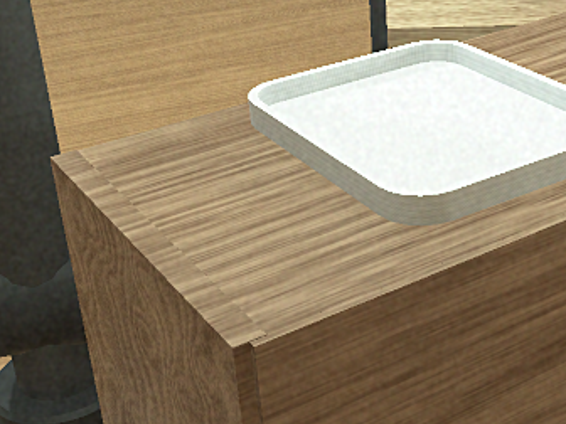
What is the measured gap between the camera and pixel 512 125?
20.99 inches

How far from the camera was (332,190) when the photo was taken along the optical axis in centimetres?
49.2

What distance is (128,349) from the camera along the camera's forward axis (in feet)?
1.727

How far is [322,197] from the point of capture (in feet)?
1.599

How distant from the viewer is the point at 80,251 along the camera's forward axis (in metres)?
0.557

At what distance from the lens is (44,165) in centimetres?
72.7

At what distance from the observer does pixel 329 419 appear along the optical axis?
422 millimetres

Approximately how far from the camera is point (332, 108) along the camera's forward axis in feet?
1.880
